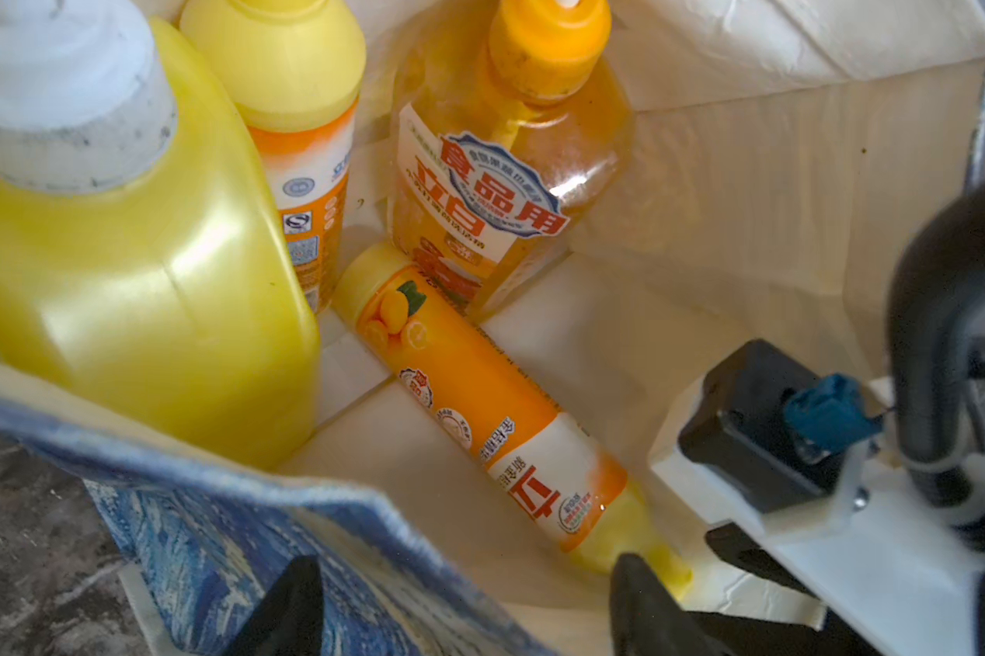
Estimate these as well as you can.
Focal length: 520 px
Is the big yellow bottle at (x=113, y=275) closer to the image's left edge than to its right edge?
yes
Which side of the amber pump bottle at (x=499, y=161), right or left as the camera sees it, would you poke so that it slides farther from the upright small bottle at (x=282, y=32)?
left
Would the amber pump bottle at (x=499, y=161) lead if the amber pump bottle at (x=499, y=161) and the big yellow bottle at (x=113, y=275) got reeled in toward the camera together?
no
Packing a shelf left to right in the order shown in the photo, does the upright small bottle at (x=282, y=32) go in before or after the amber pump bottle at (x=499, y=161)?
before
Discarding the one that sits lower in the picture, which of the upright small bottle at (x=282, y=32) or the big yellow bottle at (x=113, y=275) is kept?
the upright small bottle
